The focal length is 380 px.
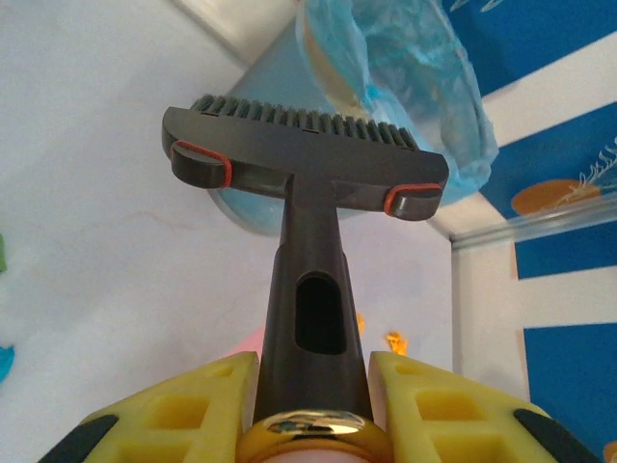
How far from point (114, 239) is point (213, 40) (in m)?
0.349

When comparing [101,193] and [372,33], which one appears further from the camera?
[372,33]

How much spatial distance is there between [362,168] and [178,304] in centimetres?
32.4

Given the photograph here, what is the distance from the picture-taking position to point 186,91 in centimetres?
51.0

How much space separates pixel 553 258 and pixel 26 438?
0.927 meters

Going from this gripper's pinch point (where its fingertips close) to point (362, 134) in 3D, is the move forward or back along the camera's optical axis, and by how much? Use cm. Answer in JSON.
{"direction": "forward", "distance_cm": 12.1}

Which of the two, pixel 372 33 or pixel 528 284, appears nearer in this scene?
pixel 372 33

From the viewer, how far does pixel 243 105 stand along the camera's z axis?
0.212m

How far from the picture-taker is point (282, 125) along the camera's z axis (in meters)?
0.196

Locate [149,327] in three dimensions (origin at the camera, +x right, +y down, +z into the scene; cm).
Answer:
(-16.9, 10.2, 40.0)

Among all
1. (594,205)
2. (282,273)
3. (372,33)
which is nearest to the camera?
(282,273)

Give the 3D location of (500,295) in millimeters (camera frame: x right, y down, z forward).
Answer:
(441, 149, 866)

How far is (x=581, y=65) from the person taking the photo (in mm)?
535

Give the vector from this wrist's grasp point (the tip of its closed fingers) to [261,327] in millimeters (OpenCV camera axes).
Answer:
(-64, 92, 404)

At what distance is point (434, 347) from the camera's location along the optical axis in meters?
0.771

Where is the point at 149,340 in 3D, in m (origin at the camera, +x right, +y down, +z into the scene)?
(-0.167, 0.115, 0.397)

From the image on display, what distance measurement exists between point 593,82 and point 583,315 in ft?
1.441

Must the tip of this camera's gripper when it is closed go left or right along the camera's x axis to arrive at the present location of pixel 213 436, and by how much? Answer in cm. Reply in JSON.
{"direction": "left", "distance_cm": 1.7}

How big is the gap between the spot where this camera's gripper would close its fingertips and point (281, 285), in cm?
2.5

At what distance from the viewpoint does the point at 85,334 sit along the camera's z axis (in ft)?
1.172

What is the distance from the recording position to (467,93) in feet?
1.515

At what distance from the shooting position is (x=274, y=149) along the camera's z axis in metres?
0.175

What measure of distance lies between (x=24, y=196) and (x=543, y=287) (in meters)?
0.908

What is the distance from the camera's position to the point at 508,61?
54.9 cm

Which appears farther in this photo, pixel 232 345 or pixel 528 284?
pixel 528 284

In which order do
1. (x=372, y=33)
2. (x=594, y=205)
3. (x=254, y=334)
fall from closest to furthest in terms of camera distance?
(x=372, y=33), (x=254, y=334), (x=594, y=205)

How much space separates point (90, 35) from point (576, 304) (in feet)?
3.045
